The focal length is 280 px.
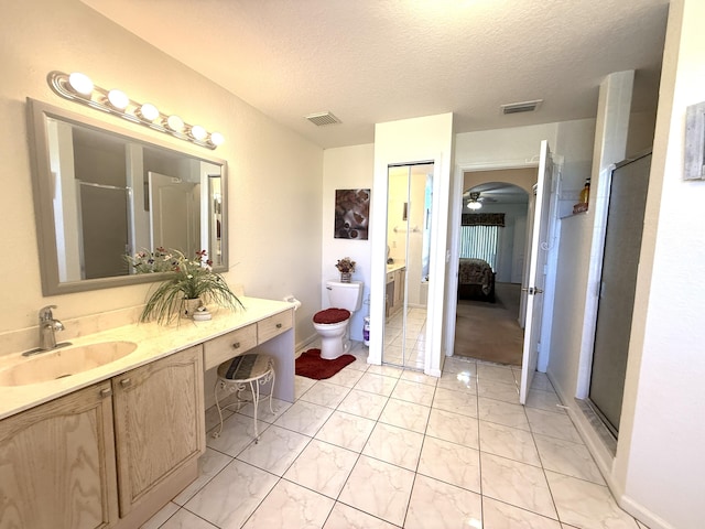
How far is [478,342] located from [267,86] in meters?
3.51

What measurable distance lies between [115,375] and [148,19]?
5.63 feet

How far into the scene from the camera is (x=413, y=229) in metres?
2.75

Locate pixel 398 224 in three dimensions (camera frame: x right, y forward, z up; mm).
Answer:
(457, 2797, 402)

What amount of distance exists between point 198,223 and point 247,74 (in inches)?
41.8

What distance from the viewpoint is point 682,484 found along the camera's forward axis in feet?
3.96

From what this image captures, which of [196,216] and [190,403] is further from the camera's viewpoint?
[196,216]

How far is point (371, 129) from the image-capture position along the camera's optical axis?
2783mm

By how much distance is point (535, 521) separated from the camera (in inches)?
51.3

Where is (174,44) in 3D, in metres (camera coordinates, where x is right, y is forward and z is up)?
(-1.03, 1.62, 1.27)

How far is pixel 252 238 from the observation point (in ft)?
8.00

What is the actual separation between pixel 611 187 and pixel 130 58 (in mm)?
3062

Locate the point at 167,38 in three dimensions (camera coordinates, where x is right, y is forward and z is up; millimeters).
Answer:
(-1030, 1562, 1264)

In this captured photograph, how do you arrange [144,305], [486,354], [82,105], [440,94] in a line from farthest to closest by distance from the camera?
[486,354], [440,94], [144,305], [82,105]

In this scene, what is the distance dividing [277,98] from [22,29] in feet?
4.40

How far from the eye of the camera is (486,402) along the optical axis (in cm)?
225

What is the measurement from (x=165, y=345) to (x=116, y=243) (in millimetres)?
691

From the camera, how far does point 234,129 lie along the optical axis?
2189 millimetres

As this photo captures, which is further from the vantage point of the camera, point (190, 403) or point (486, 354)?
point (486, 354)

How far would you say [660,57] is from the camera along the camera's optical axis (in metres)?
1.66

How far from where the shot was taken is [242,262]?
7.71ft

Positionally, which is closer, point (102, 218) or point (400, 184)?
point (102, 218)

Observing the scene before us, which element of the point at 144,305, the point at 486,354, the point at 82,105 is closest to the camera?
the point at 82,105
